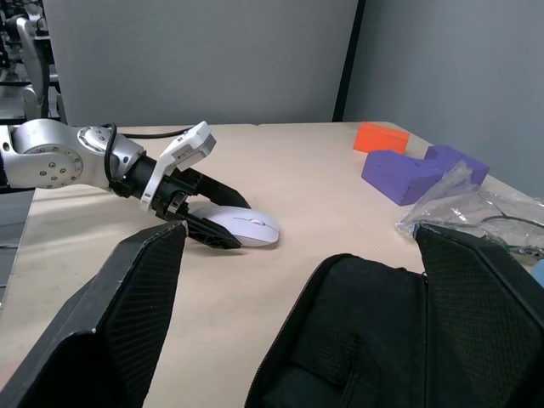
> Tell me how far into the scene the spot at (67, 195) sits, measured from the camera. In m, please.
I'd estimate 0.421 m.
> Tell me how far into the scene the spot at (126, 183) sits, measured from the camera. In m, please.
I'd estimate 0.352 m.
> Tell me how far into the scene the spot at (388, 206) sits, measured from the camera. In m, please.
I'd estimate 0.508 m.
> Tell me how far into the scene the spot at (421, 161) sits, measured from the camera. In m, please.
I'd estimate 0.549 m.
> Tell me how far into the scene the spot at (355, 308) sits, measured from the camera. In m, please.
I'd estimate 0.281 m.
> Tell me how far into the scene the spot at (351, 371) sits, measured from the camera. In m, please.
I'd estimate 0.228 m.
